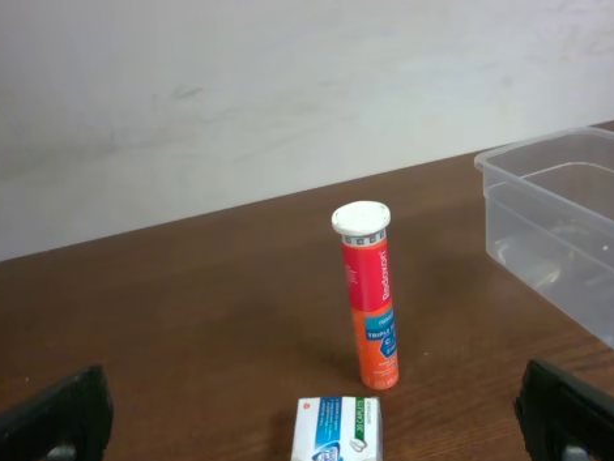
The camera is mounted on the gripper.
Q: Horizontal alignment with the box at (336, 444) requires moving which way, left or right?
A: right
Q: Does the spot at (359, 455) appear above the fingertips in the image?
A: no
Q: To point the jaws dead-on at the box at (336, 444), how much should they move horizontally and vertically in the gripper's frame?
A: 0.011 metres to the right and 0.140 metres down
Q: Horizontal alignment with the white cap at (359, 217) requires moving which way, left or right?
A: right
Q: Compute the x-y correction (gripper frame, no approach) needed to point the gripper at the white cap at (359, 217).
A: 0.024 metres to the right and 0.025 metres down
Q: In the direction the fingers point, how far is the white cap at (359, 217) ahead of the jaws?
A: 0.153 metres
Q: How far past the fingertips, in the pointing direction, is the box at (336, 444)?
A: 0.093 metres
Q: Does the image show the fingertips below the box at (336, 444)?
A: no
